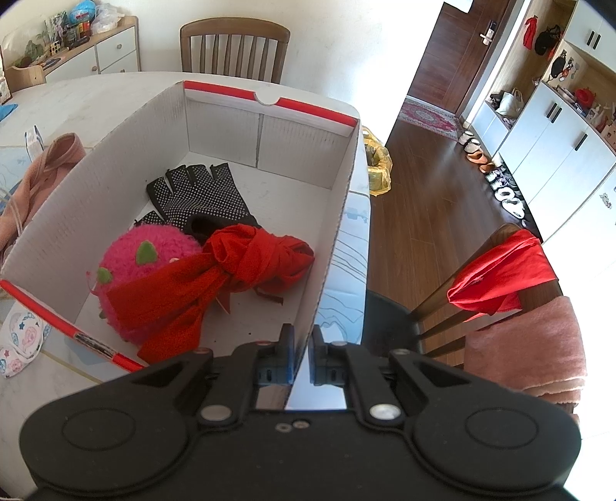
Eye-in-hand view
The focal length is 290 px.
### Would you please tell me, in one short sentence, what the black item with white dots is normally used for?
It is a glove, normally worn to protect the hand and improve grip.

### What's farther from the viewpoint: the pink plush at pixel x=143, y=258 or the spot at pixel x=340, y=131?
spot at pixel x=340, y=131

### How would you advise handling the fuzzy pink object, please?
Grip it gently; it looks soft.

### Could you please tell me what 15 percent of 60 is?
It is 9.

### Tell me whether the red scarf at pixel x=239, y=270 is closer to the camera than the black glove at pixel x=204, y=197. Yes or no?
Yes

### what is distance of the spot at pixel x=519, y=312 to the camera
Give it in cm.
37.0

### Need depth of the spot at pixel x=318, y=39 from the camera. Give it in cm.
91.7

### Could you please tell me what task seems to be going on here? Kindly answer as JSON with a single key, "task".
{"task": "picking up or sorting soft items in an open box"}

